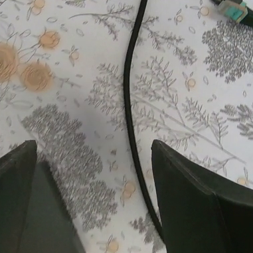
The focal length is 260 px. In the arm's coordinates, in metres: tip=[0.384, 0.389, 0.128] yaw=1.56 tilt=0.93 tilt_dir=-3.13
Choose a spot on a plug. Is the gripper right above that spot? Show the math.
Plug: at (223, 3)
Going straight down, the gripper lands at: (98, 139)
Gap right in the picture ≈ 0.116 m
Gap up in the picture ≈ 0.125 m
Picture right, in the arm's axes = (cos(yaw), sin(yaw)) = (cos(1.56), sin(1.56)) = (0.011, 1.000)
Picture up, in the arm's axes = (-sin(yaw), cos(yaw)) = (-1.000, 0.011)
Move = gap right * picture right + gap up * picture up = 0.116 * (0.011, 1.000) + 0.125 * (-1.000, 0.011) = (-0.124, 0.117) m
New position = tip + move = (0.384, 0.389) + (-0.124, 0.117) = (0.260, 0.506) m
Length of the move = sqrt((-0.124)^2 + 0.117^2) = 0.170 m
Lined up (within 0.02 m)? 0.170 >= 0.02, so no
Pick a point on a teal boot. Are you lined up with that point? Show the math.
Teal boot: at (248, 16)
Going straight down, the gripper lands at: (98, 139)
Gap right in the picture ≈ 0.137 m
Gap up in the picture ≈ 0.113 m
Picture right, in the arm's axes = (cos(yaw), sin(yaw)) = (cos(1.56), sin(1.56)) = (0.011, 1.000)
Picture up, in the arm's axes = (-sin(yaw), cos(yaw)) = (-1.000, 0.011)
Move = gap right * picture right + gap up * picture up = 0.137 * (0.011, 1.000) + 0.113 * (-1.000, 0.011) = (-0.111, 0.138) m
New position = tip + move = (0.384, 0.389) + (-0.111, 0.138) = (0.273, 0.527) m
Length of the move = sqrt((-0.111)^2 + 0.138^2) = 0.177 m
Lined up (within 0.02 m)? 0.177 >= 0.02, so no
